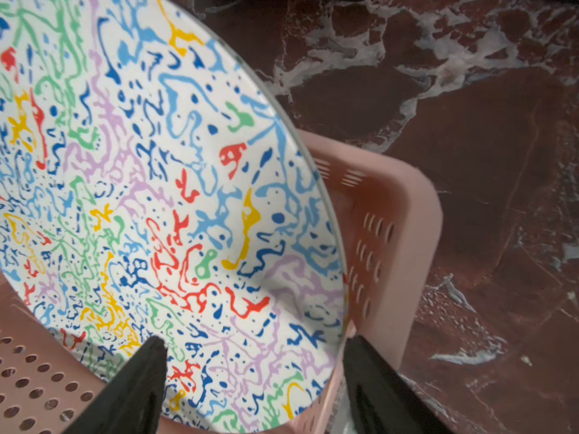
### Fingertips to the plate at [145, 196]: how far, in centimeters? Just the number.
7.7

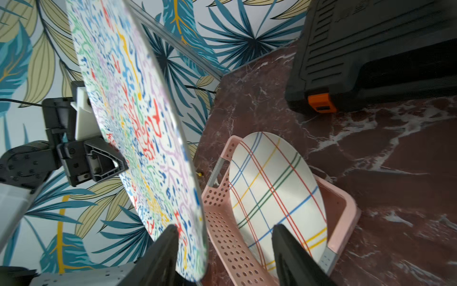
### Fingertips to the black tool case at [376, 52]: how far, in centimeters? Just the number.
31.3

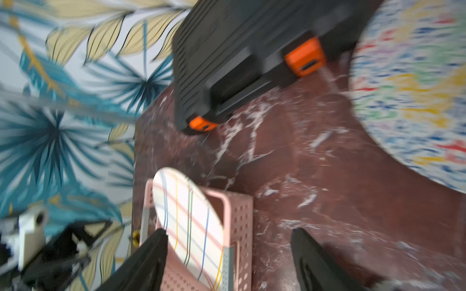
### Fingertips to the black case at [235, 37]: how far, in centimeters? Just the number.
28.4

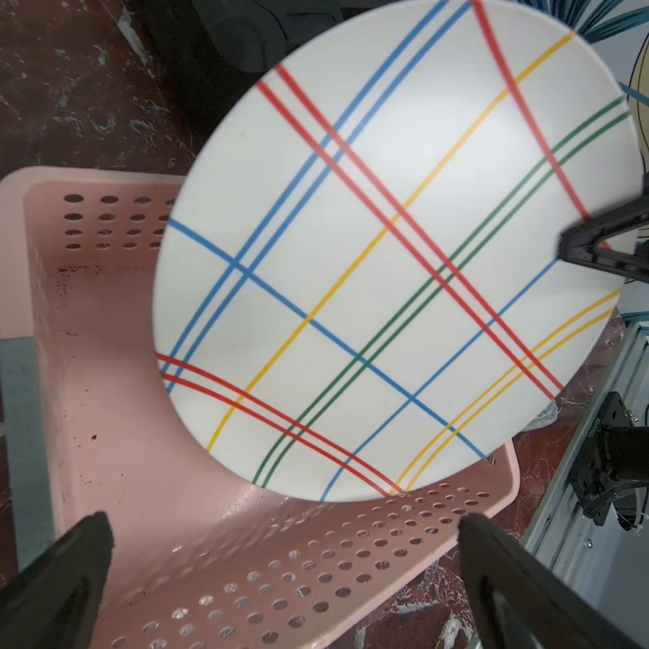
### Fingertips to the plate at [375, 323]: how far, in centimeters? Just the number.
11.0

